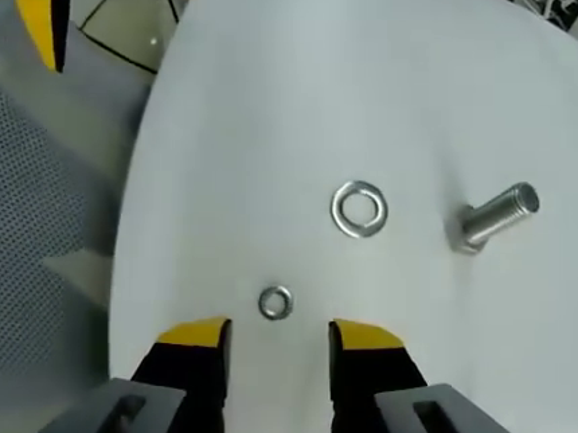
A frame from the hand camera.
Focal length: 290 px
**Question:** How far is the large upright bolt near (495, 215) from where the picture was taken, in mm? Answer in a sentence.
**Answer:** Looking through the camera, the large upright bolt near (495, 215) is about 112 mm away.

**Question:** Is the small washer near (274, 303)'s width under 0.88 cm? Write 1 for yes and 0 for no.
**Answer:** 0

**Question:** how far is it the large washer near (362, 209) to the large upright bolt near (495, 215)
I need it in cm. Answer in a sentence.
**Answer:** Going straight from the large washer near (362, 209) to the large upright bolt near (495, 215) covers 7.9 cm.

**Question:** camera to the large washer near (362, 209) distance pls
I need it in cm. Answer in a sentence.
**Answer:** The estimated depth of the large washer near (362, 209) from the camera is 16.3 cm.

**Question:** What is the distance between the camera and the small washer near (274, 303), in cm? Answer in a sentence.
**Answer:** The small washer near (274, 303) is at a depth of 14.7 cm.

